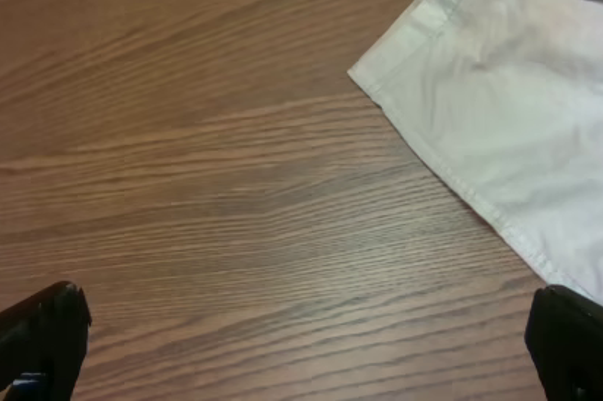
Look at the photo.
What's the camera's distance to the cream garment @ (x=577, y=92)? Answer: 34.1 cm
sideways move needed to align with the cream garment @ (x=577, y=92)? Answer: right by 19.4 cm
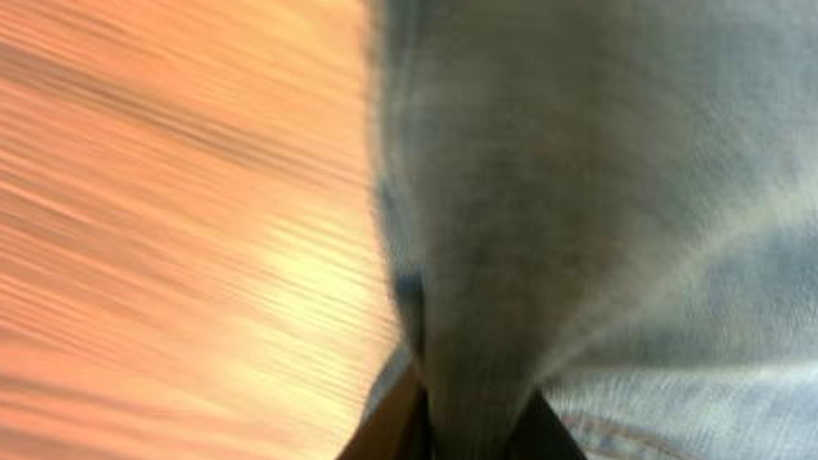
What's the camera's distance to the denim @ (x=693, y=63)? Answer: 12.6 cm
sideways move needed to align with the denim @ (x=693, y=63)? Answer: right by 5.3 cm
